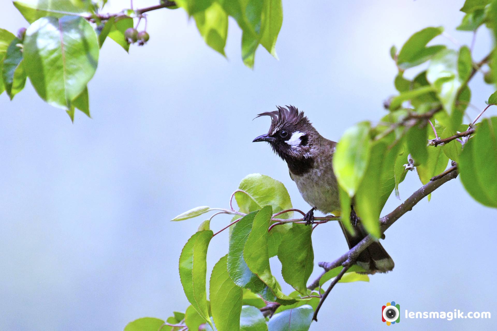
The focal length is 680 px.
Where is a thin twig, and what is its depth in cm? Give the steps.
Position in the image: (390, 219)
Endpoints: (317, 281), (455, 171)
Apparent size = sqrt((455 - 317)^2 + (281 - 171)^2) = 176 px
Real size ≈ 14.3 cm
Distance = focal length * real size / apparent size = 680 * 14.3 / 176 = 55.2 cm
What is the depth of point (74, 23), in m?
0.440
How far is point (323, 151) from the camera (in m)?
0.766
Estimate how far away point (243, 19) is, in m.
0.405
